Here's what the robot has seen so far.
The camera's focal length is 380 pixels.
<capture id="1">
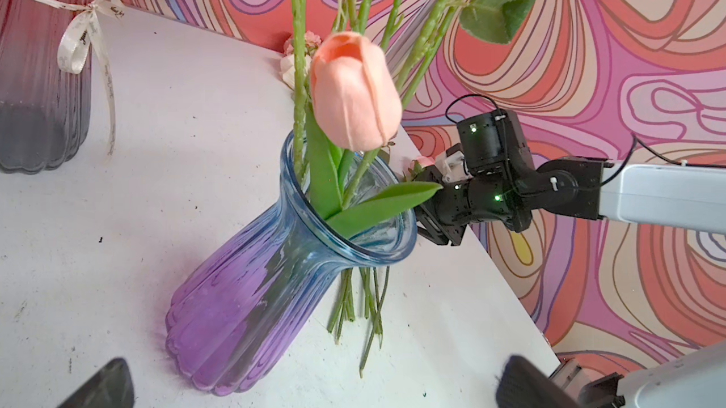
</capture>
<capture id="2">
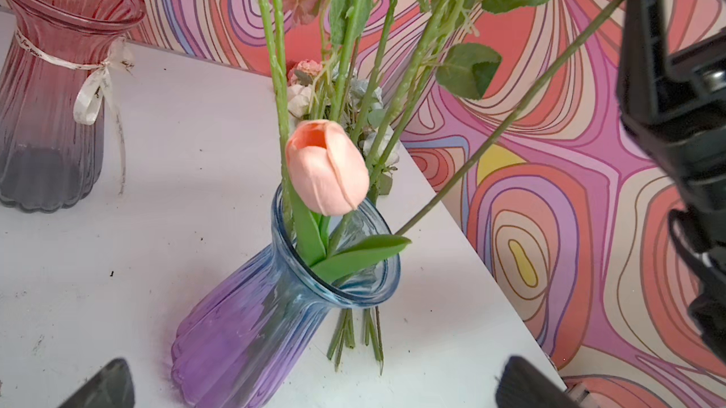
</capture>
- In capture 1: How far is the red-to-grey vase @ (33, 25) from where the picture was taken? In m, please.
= 0.269
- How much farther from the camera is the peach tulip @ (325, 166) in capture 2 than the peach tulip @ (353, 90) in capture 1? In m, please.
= 0.032
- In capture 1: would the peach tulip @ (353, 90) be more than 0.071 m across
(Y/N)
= N
